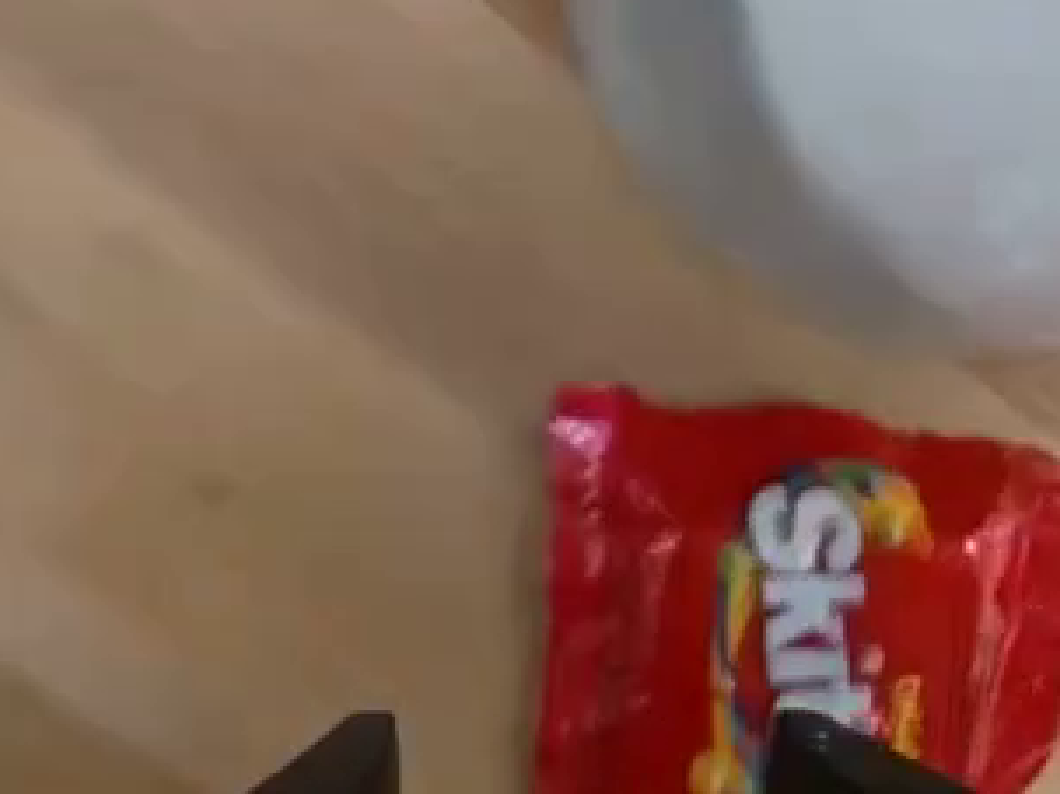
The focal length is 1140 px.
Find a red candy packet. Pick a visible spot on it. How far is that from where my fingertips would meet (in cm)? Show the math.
Where the fingertips would meet: at (607, 756), depth ≈ 10.9 cm
Red candy packet: at (816, 561), depth ≈ 14.4 cm
Forward = object depth - fingertip depth = 14.4 - 10.9 = 3.5 cm
Right of the fingertips ≈ 3.0 cm
Down from the fingertips ≈ -1.9 cm
Distance = √(forward² + right² + down²) = √(3.5² + 3.0² + (-1.9)²) = 5.0 cm
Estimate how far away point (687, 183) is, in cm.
14.9
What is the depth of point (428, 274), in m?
0.14
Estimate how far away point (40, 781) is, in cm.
13.9
